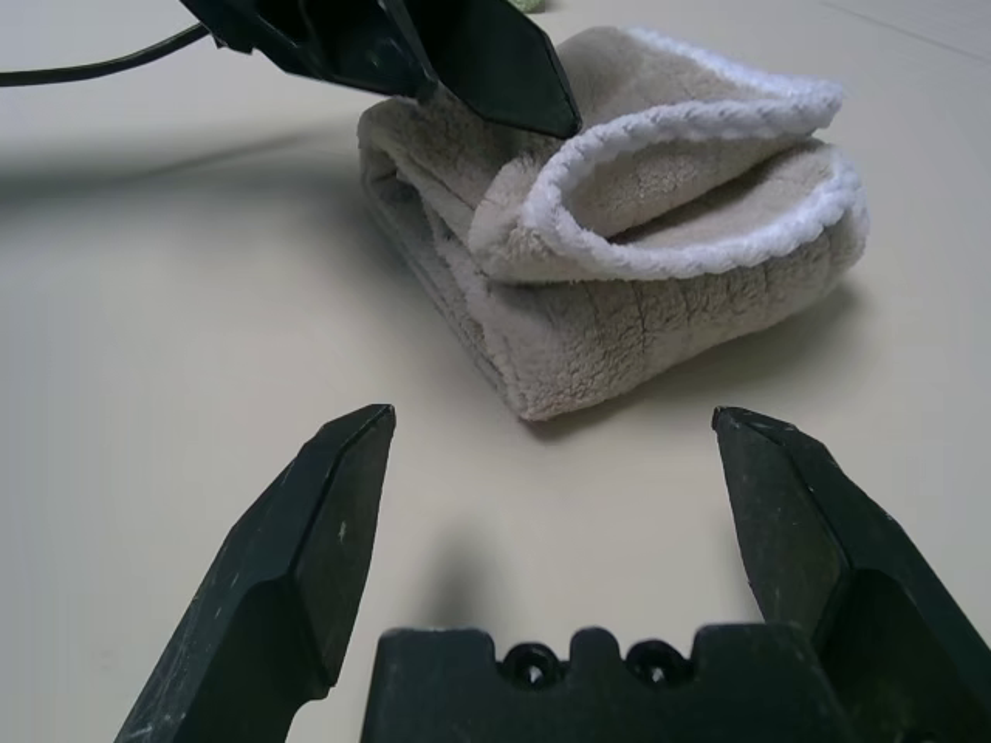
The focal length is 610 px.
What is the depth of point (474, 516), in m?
0.146
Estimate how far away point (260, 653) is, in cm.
7.4
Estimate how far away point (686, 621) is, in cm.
12.9
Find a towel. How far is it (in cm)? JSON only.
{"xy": [651, 296], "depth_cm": 16.1}
